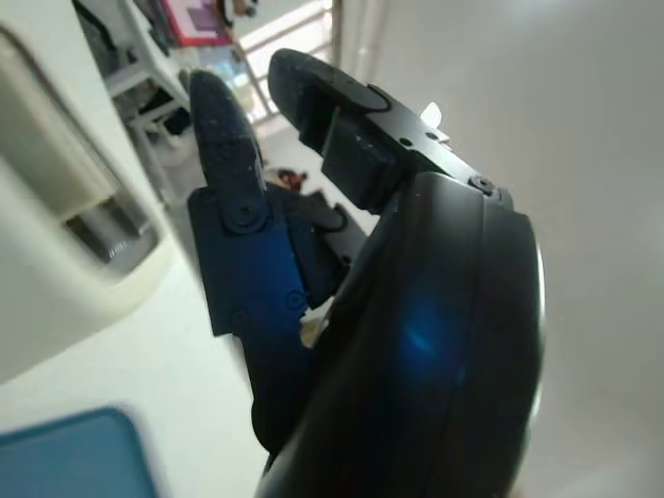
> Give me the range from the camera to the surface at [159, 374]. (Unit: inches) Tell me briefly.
The surface at [159, 374] is at a depth of 16 inches.
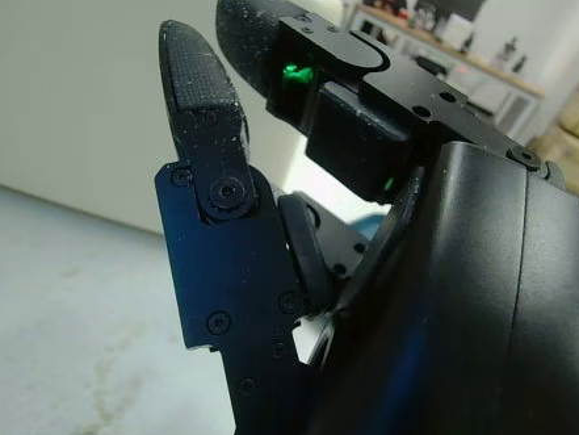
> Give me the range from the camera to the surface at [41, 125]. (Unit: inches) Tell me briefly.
The surface at [41, 125] is at a depth of 6 inches.
